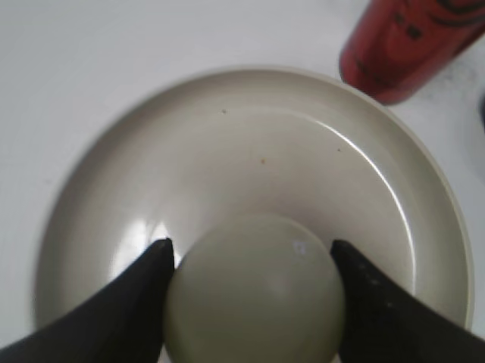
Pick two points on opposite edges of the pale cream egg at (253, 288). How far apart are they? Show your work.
Actual size ≈ 4.6 cm
Edges: (169, 288), (342, 288)
Apparent size = 342 - 169 = 173 px
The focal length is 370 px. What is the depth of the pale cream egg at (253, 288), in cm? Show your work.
Distance from the camera = focal length · actual size / apparent size = 370 · 4.6 / 173 = 9.8 cm
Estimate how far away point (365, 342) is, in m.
0.086
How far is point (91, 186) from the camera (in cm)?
19.7
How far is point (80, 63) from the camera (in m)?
0.225
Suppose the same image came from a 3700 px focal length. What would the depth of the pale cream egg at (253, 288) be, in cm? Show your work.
Distance from the camera = focal length · actual size / apparent size = 3700 · 4.6 / 173 = 98.4 cm
